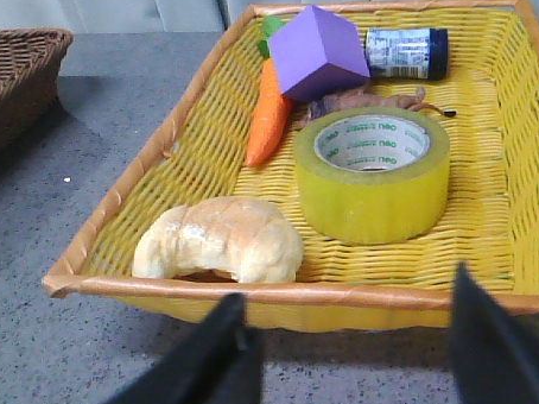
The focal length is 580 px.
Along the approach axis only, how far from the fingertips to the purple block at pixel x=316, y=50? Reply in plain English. To be level with the purple block at pixel x=316, y=50, the gripper must still advance 39.6cm.
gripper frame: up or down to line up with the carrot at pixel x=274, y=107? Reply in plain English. In the tool frame, the vertical direction toward the carrot at pixel x=274, y=107 is down.
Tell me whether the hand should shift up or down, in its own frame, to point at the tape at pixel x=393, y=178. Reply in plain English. For pointing at the tape at pixel x=393, y=178, the required vertical shift in the tool frame is down.
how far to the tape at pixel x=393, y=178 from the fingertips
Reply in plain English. The separation between the fingertips and the tape at pixel x=393, y=178 measures 25.9cm.
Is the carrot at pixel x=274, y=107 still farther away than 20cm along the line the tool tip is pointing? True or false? True
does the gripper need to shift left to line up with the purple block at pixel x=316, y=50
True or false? True
